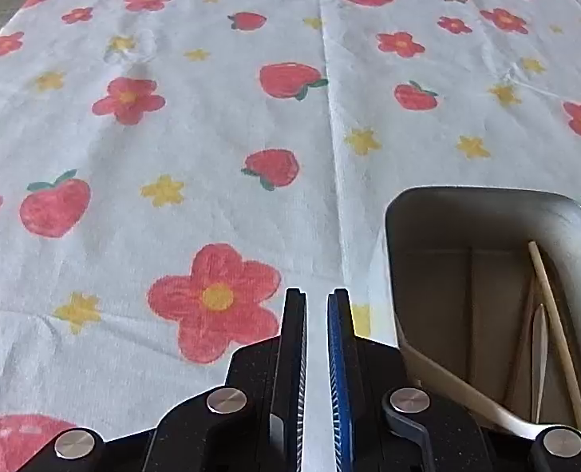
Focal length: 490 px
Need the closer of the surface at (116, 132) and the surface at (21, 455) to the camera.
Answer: The surface at (21, 455).
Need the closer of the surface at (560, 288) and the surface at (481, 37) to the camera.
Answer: The surface at (560, 288).
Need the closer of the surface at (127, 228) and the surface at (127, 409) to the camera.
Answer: The surface at (127, 409).
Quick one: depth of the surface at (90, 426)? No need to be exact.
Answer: 0.21 meters.
